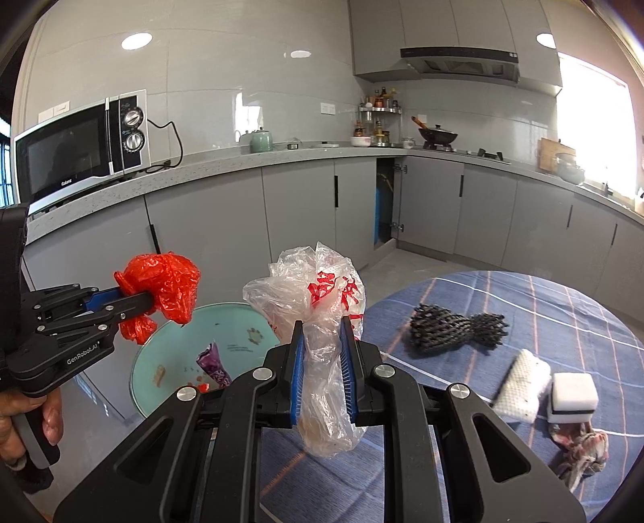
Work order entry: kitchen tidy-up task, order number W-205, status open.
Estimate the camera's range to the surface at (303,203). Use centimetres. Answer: 96.3
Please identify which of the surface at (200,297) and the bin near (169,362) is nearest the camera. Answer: bin near (169,362)
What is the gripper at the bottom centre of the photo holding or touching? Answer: A clear plastic bag with red markings
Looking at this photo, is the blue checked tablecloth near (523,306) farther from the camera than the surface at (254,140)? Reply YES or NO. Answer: NO.
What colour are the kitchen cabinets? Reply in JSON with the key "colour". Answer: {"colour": "grey"}
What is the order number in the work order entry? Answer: W-205
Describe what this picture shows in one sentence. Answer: In a kitchen with a curved counter, two grippers are in view, each with a plastic bag at its jaws, near a round bin and a table with a checked cloth and several small items on it.
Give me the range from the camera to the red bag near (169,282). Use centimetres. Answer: 17.6
